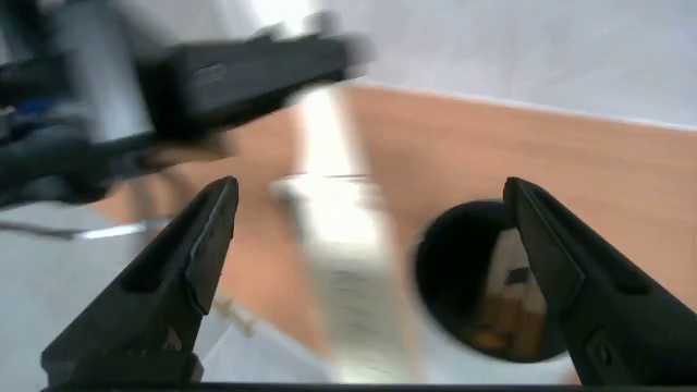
Could you estimate how far pixel column 384, row 75 is from the camera?
Answer: Depth: 817 mm.
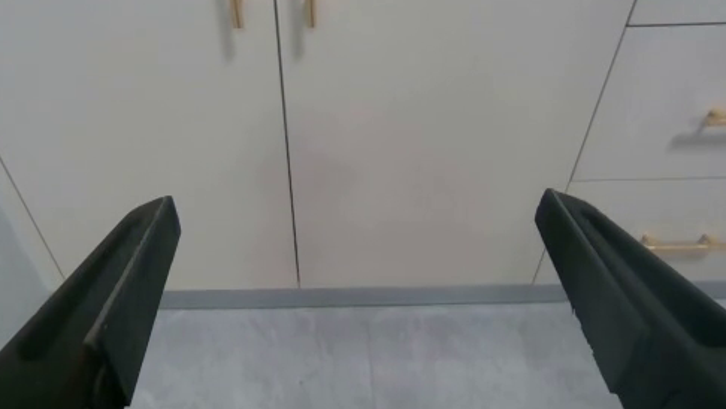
Could you estimate how far the double doors at column 281, row 106 is from the camera?
Answer: Depth: 631 mm.
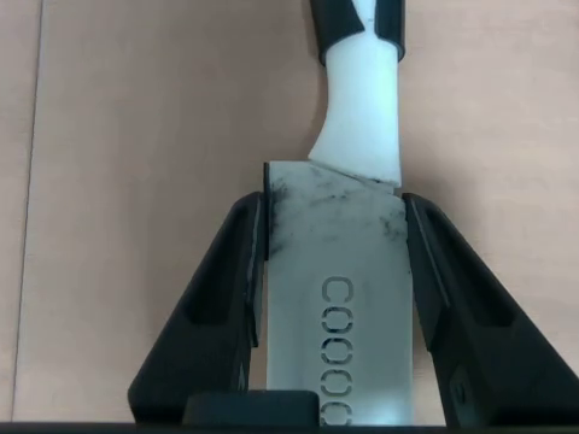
Could you estimate how far the handle at column 361, row 72 is from the camera?
Answer: Depth: 134 mm.
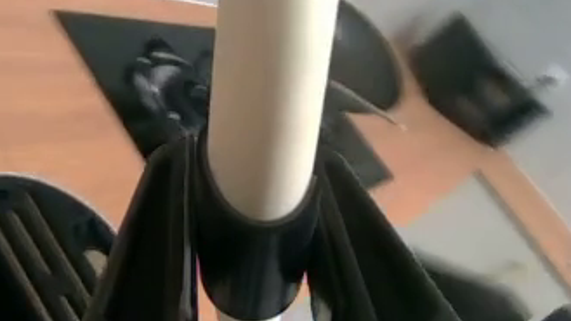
Could you estimate how far pixel column 165, row 49 is from the camera?
Answer: Depth: 886 mm.
